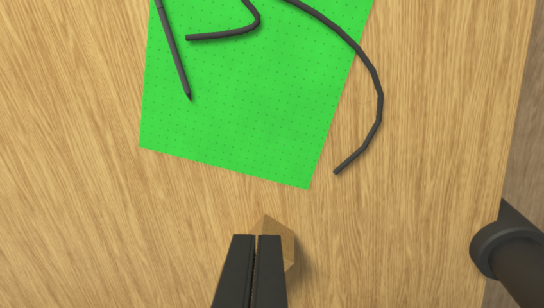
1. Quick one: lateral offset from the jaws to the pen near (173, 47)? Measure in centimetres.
left by 11.0 cm
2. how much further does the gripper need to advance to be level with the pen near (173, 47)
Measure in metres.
0.275 m
